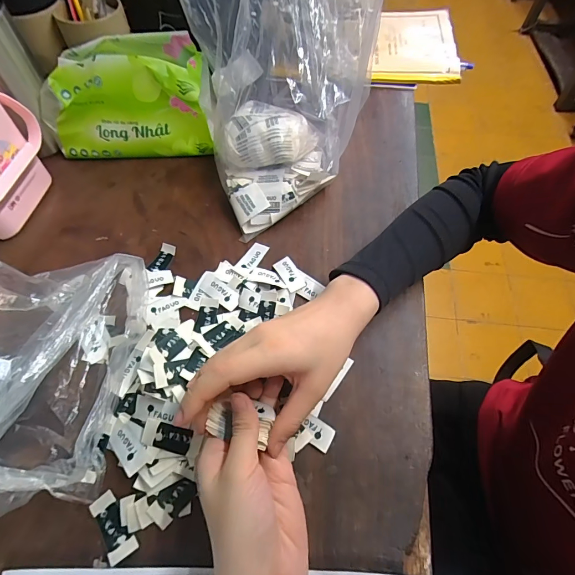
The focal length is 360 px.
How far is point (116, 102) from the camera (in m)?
0.41
